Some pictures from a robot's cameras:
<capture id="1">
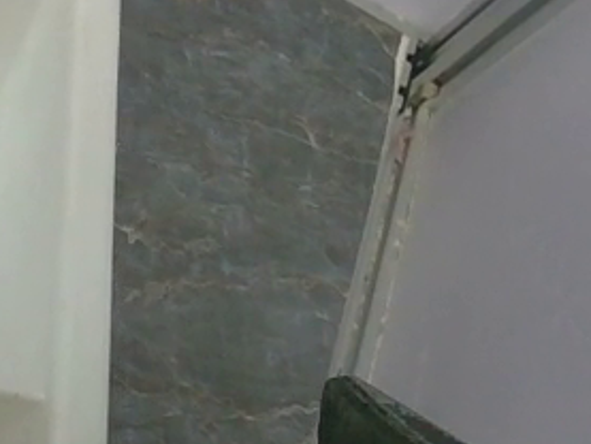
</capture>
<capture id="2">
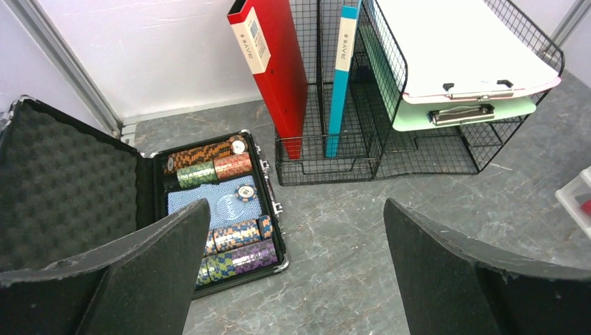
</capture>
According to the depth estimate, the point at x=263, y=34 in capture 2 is 45.1 cm from the camera.
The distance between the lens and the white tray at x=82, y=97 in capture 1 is 16.8 cm.
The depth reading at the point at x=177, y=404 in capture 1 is 44.0 cm.
